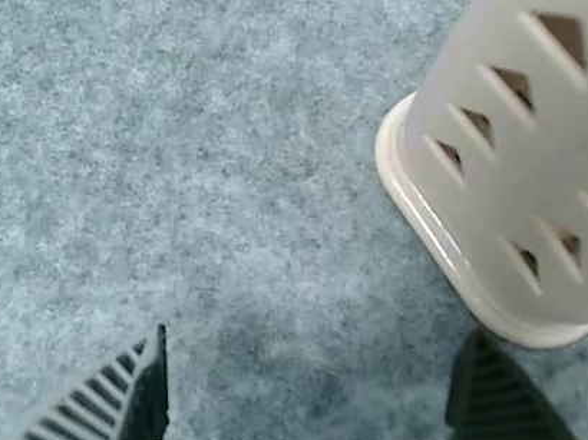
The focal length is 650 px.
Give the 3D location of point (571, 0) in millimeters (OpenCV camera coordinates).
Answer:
(34, -27, 84)

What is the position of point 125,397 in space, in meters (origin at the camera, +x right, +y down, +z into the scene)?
(-0.026, 0.028, 0.098)

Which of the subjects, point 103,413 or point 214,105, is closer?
point 103,413

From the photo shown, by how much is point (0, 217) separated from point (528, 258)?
4.35 inches

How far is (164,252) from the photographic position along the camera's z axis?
142mm

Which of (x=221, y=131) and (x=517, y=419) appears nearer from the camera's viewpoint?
(x=517, y=419)

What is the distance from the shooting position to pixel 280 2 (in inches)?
6.27

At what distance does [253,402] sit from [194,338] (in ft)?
0.060

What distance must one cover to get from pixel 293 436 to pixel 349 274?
37 millimetres

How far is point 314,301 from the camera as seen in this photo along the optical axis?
0.143 metres

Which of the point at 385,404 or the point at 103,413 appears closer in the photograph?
the point at 103,413

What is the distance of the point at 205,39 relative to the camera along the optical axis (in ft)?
0.509

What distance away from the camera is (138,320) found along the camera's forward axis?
0.454 feet

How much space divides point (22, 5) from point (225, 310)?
89 millimetres

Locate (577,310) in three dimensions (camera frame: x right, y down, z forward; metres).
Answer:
(0.050, 0.016, 0.120)

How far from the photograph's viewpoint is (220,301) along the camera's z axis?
0.141 m

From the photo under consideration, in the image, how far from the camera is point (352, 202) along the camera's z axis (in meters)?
0.149

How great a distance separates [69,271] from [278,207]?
4.9cm

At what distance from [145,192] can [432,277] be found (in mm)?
67

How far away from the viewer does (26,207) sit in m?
0.142

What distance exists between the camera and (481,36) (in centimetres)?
10.2
